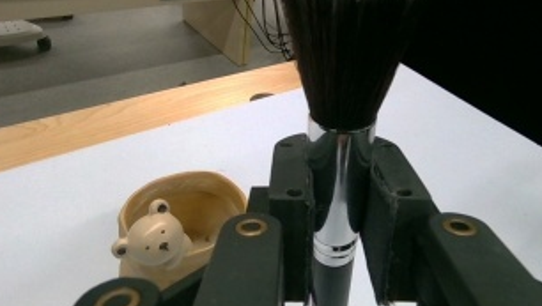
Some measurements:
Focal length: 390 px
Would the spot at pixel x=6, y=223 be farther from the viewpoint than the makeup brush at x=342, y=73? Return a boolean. true
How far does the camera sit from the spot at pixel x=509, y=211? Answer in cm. approximately 38.1 centimeters
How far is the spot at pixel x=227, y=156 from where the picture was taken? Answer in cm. approximately 39.8 centimeters
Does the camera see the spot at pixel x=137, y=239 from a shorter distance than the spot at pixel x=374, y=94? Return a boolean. false
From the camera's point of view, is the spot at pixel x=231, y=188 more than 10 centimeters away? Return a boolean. true
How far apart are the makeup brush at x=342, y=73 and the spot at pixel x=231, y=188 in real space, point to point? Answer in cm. approximately 19.7 centimeters
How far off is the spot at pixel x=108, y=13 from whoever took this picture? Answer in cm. approximately 209.1 centimeters
